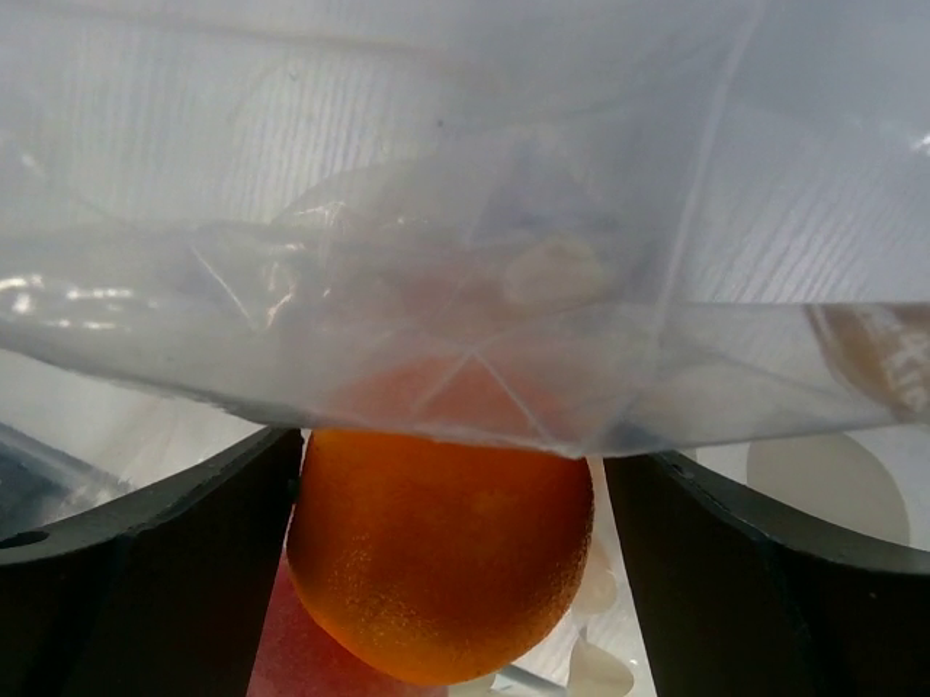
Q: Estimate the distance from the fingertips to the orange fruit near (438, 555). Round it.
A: About 4 cm.
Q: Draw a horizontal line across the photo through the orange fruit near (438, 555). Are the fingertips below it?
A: No.
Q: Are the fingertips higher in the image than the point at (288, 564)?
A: Yes.
